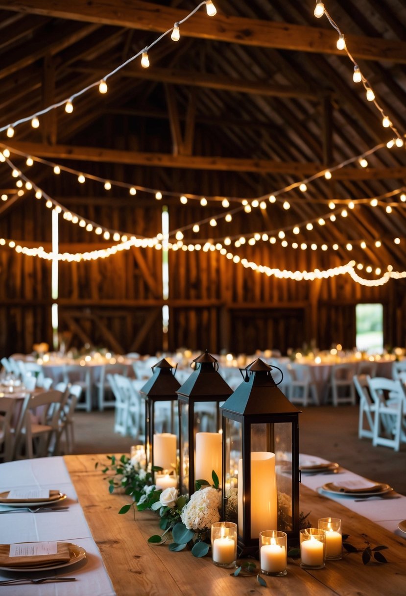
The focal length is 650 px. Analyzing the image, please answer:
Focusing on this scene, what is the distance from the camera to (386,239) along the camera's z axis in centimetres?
1547

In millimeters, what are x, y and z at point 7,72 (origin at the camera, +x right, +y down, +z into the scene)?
(-2582, -2966, 8617)

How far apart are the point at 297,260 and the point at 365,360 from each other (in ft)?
17.7

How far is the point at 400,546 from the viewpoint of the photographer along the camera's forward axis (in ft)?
6.98

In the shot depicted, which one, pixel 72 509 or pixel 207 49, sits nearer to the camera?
pixel 72 509

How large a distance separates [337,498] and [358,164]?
471 inches

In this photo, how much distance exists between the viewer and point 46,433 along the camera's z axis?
7.33 meters

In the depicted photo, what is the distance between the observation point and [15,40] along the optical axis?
28.0ft

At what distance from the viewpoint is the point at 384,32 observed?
9.73 metres

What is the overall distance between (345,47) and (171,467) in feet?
12.4

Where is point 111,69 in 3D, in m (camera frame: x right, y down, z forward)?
(-1.57, -3.91, 11.23)

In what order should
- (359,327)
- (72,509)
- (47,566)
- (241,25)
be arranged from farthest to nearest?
1. (359,327)
2. (241,25)
3. (72,509)
4. (47,566)

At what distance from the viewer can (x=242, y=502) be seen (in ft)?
6.53

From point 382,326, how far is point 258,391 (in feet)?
57.0

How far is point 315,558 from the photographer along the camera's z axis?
1.91m

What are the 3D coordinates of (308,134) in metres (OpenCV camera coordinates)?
(2.23, -3.47, 13.85)

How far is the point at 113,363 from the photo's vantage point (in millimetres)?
12773

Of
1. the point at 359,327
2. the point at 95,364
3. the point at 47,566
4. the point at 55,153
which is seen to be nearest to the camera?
the point at 47,566

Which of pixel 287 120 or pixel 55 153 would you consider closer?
pixel 55 153

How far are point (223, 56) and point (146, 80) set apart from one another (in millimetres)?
2199

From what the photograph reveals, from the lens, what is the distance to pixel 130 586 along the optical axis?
70.9 inches

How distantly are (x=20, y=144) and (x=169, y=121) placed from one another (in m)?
8.22

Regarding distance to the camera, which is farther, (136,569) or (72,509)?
(72,509)
